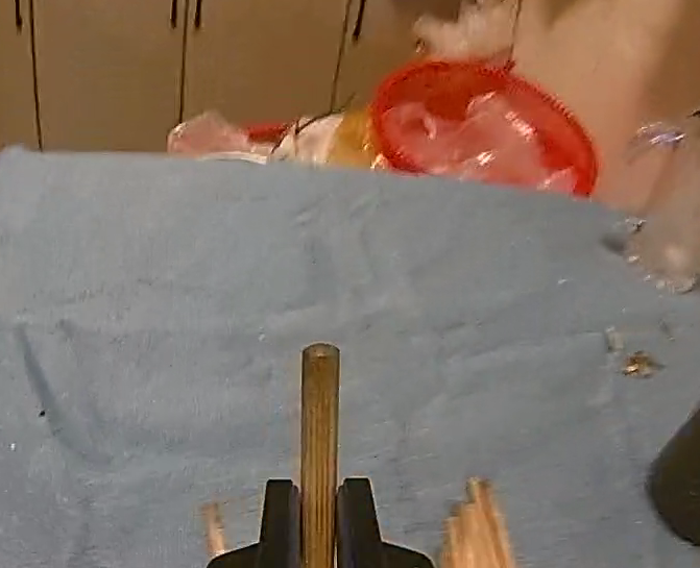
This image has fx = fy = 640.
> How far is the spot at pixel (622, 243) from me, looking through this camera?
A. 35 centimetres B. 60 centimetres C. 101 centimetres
B
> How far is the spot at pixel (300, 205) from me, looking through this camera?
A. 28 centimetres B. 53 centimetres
B
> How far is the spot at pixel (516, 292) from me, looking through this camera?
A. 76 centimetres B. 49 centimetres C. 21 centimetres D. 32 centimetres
B
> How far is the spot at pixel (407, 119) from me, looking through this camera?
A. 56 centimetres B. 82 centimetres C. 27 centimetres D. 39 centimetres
B
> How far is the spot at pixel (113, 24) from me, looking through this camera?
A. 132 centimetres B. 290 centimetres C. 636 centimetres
A
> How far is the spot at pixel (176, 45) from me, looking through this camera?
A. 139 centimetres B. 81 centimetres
A
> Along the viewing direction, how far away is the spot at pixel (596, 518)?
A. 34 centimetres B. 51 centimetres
A
